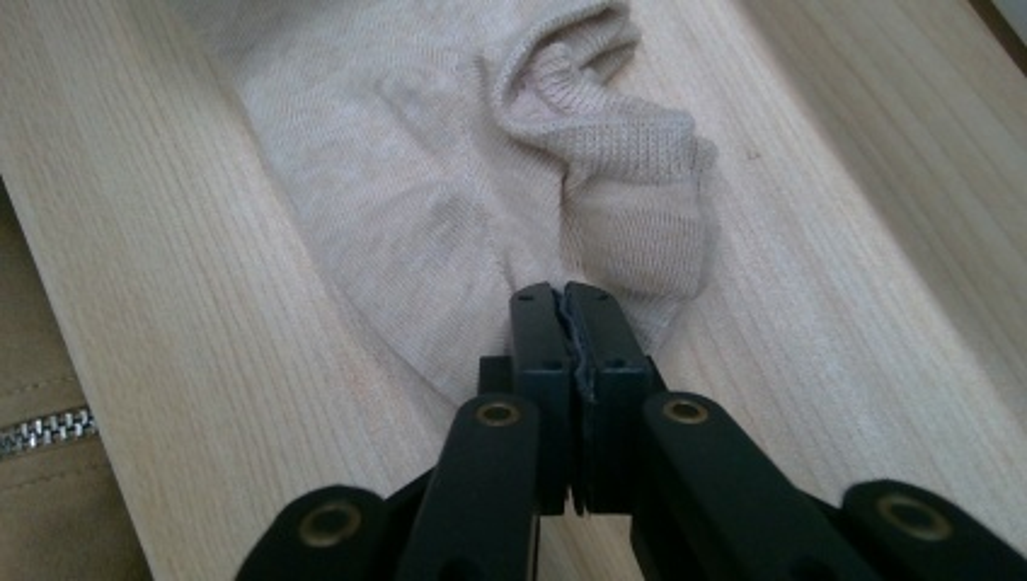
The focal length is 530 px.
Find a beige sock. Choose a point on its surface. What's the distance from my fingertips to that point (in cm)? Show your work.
Where the fingertips would meet: at (554, 321), depth ~ 11.2 cm
Beige sock: at (485, 177), depth ~ 11.8 cm
Forward = object depth - fingertip depth = 11.8 - 11.2 = 0.6 cm
Right of the fingertips ~ -1.5 cm
Down from the fingertips ~ -3.2 cm
Total distance = sqrt(forward**2 + right**2 + down**2) = sqrt(0.6**2 + (-1.5)**2 + (-3.2)**2) = 3.6 cm
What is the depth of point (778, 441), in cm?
11.0
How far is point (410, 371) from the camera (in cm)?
11.6
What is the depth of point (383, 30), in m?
0.128
